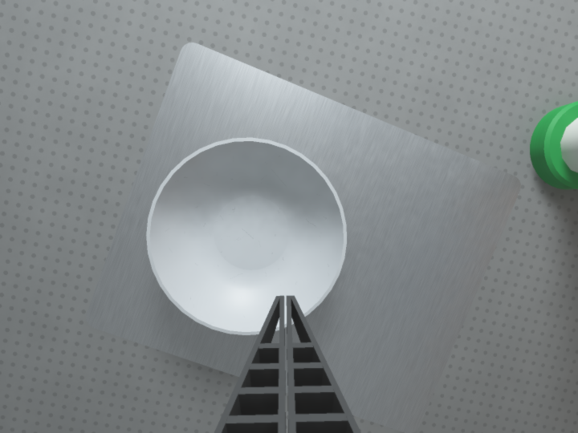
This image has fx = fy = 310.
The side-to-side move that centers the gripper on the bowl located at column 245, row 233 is 0.040 meters to the left.
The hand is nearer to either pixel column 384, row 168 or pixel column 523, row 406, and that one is pixel column 384, row 168.
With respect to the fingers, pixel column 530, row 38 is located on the right.
